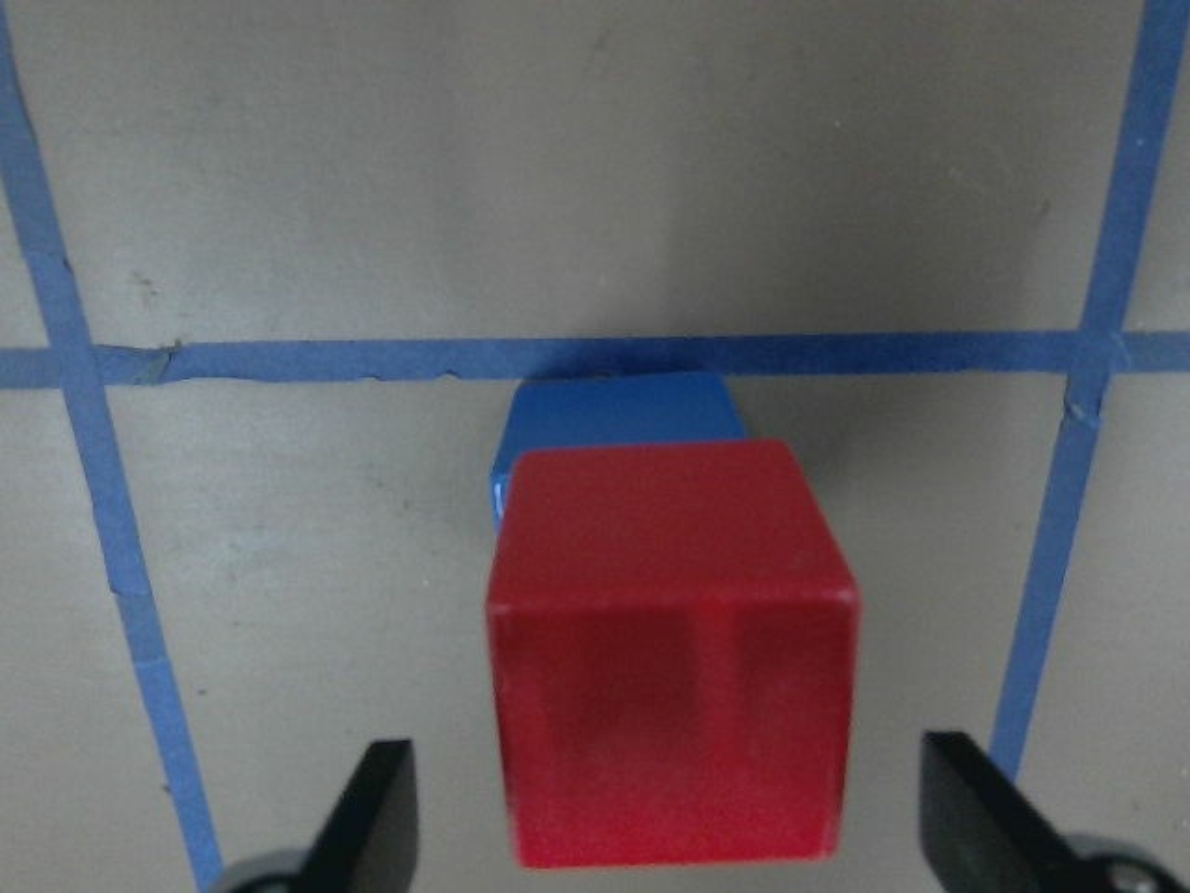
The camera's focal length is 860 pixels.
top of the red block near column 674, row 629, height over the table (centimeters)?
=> approximately 9.9 cm
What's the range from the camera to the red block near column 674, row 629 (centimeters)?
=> approximately 11.5 cm
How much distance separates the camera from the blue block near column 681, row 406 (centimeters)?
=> approximately 18.1 cm
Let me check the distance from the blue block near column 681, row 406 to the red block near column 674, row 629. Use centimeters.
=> approximately 7.4 cm
